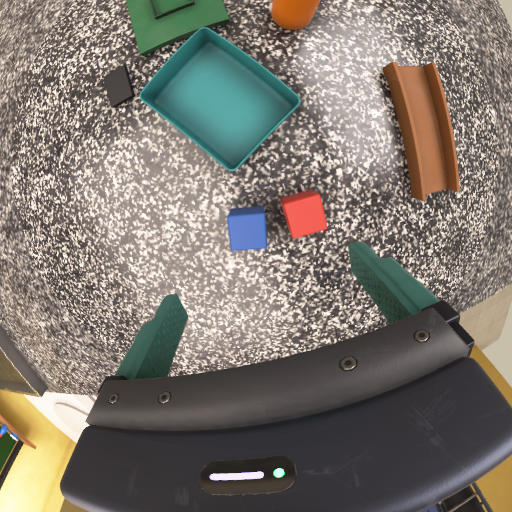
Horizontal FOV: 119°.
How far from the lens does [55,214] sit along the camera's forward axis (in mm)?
355

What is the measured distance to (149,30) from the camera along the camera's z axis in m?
0.233

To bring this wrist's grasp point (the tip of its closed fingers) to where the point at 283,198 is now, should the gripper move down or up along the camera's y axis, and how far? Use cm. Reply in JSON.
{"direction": "up", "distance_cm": 9.8}

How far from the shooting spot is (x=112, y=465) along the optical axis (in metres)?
0.038

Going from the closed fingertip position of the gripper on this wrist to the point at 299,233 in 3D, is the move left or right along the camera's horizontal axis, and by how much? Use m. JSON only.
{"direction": "right", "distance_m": 0.053}

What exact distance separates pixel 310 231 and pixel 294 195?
58 mm

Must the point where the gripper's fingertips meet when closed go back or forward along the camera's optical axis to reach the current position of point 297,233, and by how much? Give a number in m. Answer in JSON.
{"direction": "forward", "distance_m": 0.171}

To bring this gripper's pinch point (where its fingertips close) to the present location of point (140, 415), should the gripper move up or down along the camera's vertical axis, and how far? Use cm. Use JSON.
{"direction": "down", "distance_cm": 2.7}

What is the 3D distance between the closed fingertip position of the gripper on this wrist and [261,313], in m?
0.293

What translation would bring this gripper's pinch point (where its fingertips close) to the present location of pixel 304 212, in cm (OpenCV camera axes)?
(5.8, -7.3, 16.0)

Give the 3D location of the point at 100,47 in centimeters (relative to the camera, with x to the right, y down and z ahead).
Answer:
(-25.6, -34.3, 24.5)

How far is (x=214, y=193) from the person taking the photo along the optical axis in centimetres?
35.1

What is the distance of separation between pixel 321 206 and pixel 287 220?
4.9 centimetres

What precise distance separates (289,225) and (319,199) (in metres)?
0.052

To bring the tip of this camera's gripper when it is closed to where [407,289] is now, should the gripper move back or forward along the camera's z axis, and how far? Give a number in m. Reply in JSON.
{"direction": "back", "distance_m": 0.066}

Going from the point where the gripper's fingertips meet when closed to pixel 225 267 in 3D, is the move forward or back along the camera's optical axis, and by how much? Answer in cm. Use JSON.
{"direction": "forward", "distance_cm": 24.5}

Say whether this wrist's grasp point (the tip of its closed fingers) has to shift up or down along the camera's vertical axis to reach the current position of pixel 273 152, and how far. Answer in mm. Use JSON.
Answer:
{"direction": "up", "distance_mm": 163}

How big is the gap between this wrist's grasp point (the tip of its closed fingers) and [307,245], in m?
0.246

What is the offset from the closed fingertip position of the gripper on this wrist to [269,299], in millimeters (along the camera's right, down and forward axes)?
(19, 58, 269)

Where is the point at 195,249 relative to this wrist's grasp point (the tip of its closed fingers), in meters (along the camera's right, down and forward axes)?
(-0.101, -0.027, 0.233)
